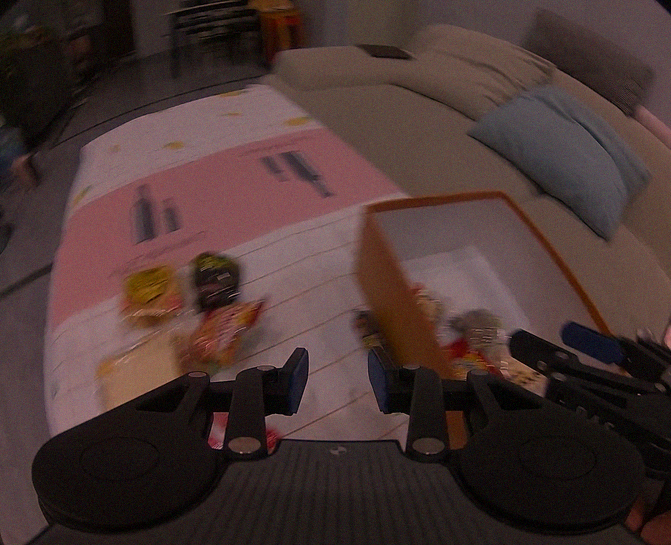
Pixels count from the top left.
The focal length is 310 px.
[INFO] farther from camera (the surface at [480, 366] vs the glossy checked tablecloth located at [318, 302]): The glossy checked tablecloth located at [318, 302]
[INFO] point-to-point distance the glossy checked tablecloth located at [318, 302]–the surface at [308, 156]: 34.0 cm
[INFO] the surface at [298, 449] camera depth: 6.0 cm
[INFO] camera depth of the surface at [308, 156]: 58.1 cm
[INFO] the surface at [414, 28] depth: 206.5 cm
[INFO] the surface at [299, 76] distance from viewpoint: 88.1 cm
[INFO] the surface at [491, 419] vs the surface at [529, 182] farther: The surface at [529, 182]
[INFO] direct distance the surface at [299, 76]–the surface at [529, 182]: 78.4 cm
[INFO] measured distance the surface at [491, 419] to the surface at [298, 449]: 4.7 cm
